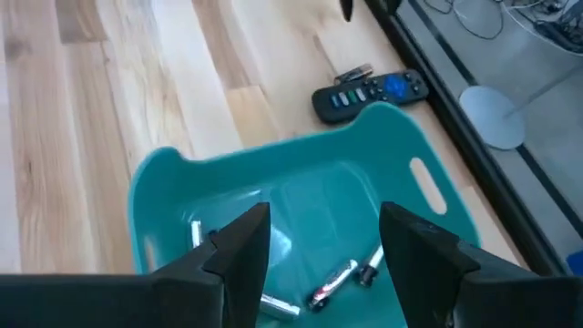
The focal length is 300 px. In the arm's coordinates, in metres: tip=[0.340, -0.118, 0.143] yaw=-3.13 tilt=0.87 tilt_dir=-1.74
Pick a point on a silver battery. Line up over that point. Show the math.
Silver battery: at (278, 309)
Where the gripper would land: (272, 271)
Offset right in the picture: about 0.004 m
Offset up in the picture: about -0.027 m
Picture right, in the arm's axes = (cos(yaw), sin(yaw)) = (cos(-3.13), sin(-3.13)) = (-1.000, -0.012)
Picture up, in the arm's axes = (-sin(yaw), cos(yaw)) = (0.012, -1.000)
Move = offset right * picture right + offset up * picture up = 0.004 * (-1.000, -0.012) + (-0.027) * (0.012, -1.000) = (-0.004, 0.027) m
Goal = tip + move = (0.340, -0.118) + (-0.004, 0.027) = (0.336, -0.091) m
Length of the move = sqrt((-0.004)^2 + 0.027^2) = 0.027 m
Lined up already (within 0.02 m)? 0.027 >= 0.02, so no
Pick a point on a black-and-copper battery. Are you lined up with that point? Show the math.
Black-and-copper battery: at (363, 71)
Where the gripper would land: (272, 271)
Offset right in the picture: about 0.094 m
Offset up in the picture: about 0.217 m
Picture right, in the arm's axes = (cos(yaw), sin(yaw)) = (cos(-3.13), sin(-3.13)) = (-1.000, -0.012)
Picture up, in the arm's axes = (-sin(yaw), cos(yaw)) = (0.012, -1.000)
Move = offset right * picture right + offset up * picture up = 0.094 * (-1.000, -0.012) + 0.217 * (0.012, -1.000) = (-0.091, -0.218) m
Goal = tip + move = (0.340, -0.118) + (-0.091, -0.218) = (0.249, -0.336) m
Length of the move = sqrt((-0.091)^2 + (-0.218)^2) = 0.236 m
Lined up (within 0.02 m)? 0.236 >= 0.02, so no
